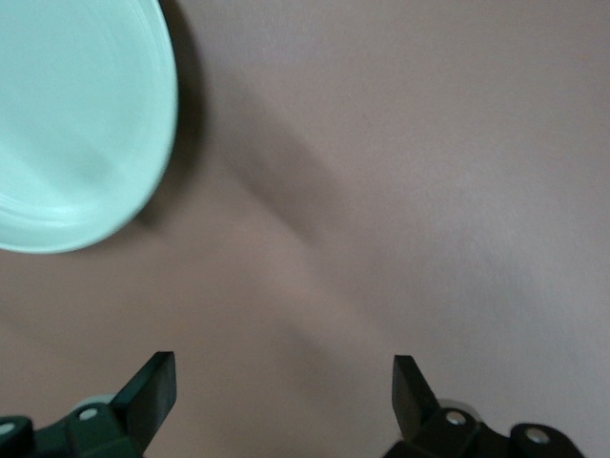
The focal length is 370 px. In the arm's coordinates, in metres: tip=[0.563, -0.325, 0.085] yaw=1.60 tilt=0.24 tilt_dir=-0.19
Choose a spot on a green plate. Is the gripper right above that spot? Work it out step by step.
Green plate: pixel (67, 125)
Going straight down, the gripper lands at: (299, 282)
Gap right in the image: about -0.137 m
Gap up in the image: about 0.106 m
Image right, in the arm's axes = (cos(yaw), sin(yaw)) = (cos(1.60), sin(1.60)) = (-0.029, 1.000)
Image up, in the arm's axes = (-sin(yaw), cos(yaw)) = (-1.000, -0.029)
Move = gap right * image right + gap up * image up = -0.137 * (-0.029, 1.000) + 0.106 * (-1.000, -0.029) = (-0.102, -0.140) m
Goal = tip + move = (0.563, -0.325) + (-0.102, -0.140) = (0.461, -0.465) m
Distance to move = sqrt((-0.102)^2 + (-0.140)^2) = 0.173 m
Lined up (within 0.02 m)? 0.173 >= 0.02, so no
